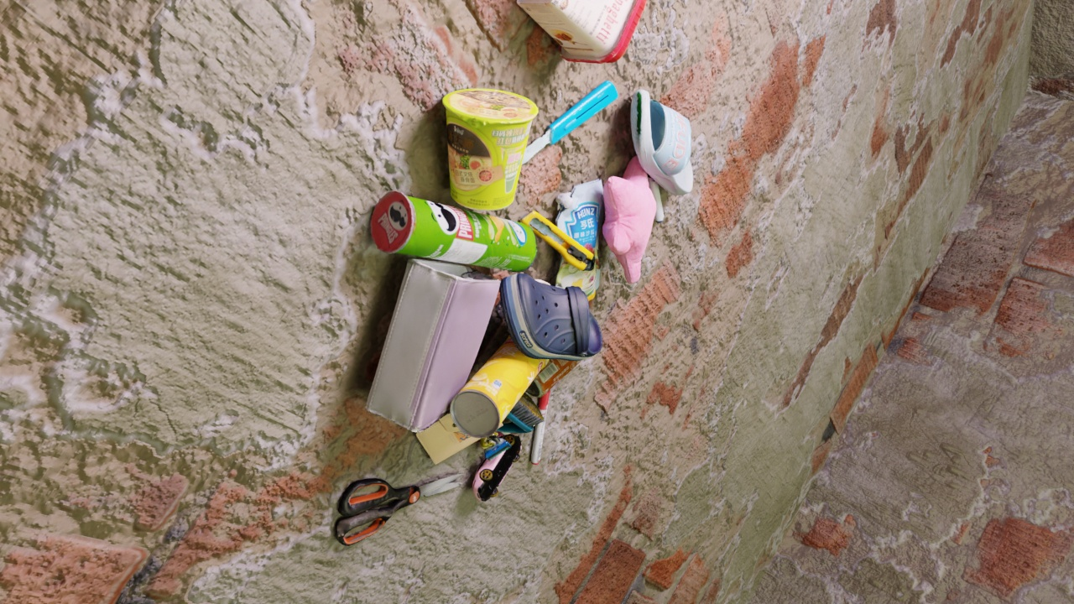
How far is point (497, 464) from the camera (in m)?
1.211
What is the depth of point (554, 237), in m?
1.118
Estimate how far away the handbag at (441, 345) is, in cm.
97.7
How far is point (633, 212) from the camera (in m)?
1.160
